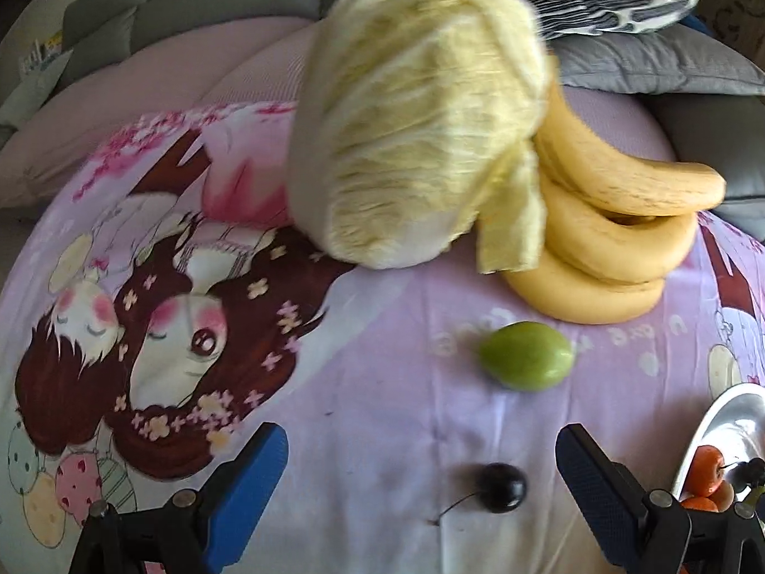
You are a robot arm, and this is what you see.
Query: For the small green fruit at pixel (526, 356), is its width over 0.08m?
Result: no
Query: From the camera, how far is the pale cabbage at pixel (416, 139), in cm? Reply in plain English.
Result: The camera sees the pale cabbage at pixel (416, 139) at a depth of 10.3cm.
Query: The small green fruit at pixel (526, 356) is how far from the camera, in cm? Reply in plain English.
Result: The small green fruit at pixel (526, 356) has a depth from the camera of 17.1cm.
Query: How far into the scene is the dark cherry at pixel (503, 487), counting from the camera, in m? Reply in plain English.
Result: The camera sees the dark cherry at pixel (503, 487) at a depth of 0.154m.
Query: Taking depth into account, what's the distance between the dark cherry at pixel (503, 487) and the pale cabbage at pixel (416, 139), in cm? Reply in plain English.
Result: A string stretched from the dark cherry at pixel (503, 487) to the pale cabbage at pixel (416, 139) would measure 15.8cm.
